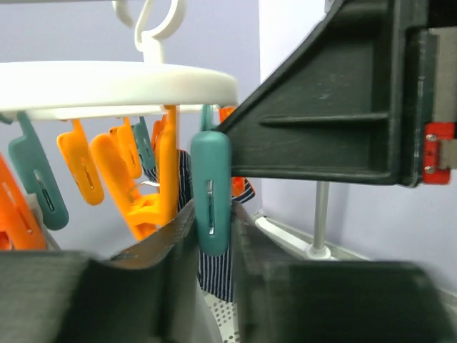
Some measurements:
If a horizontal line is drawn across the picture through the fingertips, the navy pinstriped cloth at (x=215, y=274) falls below it.
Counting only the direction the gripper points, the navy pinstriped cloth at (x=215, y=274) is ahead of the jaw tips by 0.07 m.
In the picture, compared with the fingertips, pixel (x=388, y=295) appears lower.
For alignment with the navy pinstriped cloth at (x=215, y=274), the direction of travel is left.
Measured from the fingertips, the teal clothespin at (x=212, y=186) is 0.04 m away.
